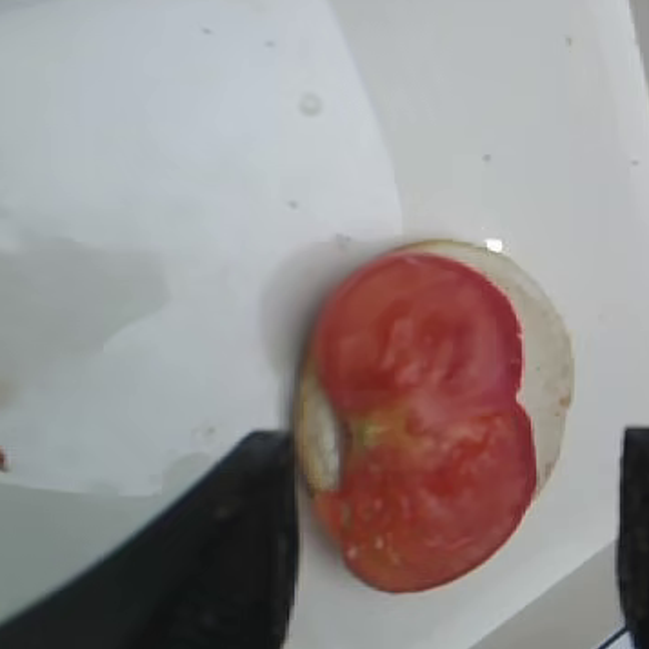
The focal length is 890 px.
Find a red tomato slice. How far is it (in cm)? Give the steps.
Position in the image: (426, 506)
Edge pixels: (327, 527), (535, 481)
Span in the image = √((535 − 327)² + (527 − 481)²) = 213 px
Actual span ≈ 5.8 cm
Distance = focal length × actual span / span in the image = 890 × 5.8 / 213 = 24.2 cm
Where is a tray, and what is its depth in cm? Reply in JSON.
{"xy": [148, 133], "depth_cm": 20.8}
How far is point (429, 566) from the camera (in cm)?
24.0
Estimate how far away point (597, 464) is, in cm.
29.8
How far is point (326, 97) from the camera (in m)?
0.23
